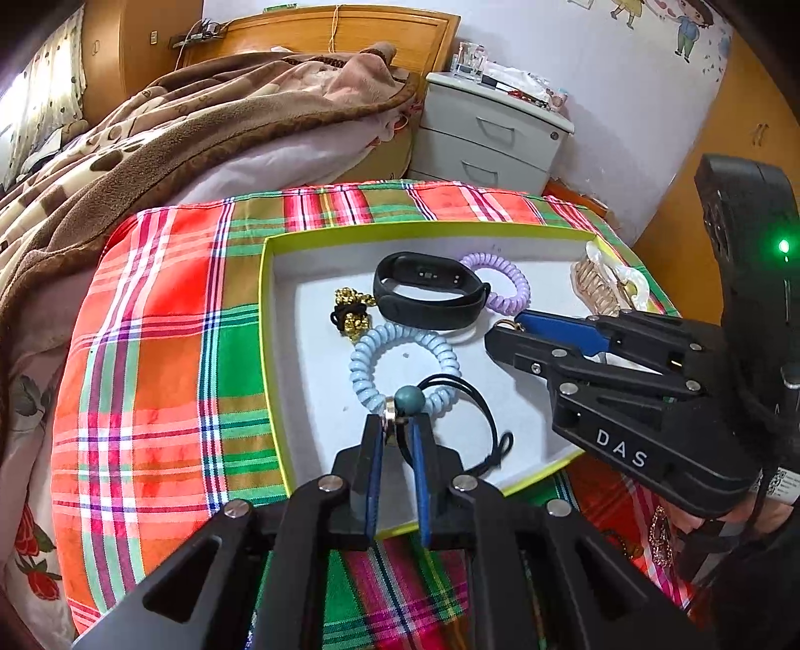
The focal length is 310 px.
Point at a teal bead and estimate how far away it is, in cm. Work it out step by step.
Location: (409, 400)
Opposite edges: (394, 402), (424, 398)
Apparent span = sqrt((424 - 394)**2 + (402 - 398)**2) = 30 px
Actual span ~ 1.2 cm
Depth = focal length * actual span / apparent span = 310 * 1.2 / 30 = 12.4 cm
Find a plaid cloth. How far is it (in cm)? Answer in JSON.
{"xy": [162, 425], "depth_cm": 11.3}
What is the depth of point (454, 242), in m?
0.195
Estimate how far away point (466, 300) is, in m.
0.153
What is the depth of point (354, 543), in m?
0.065
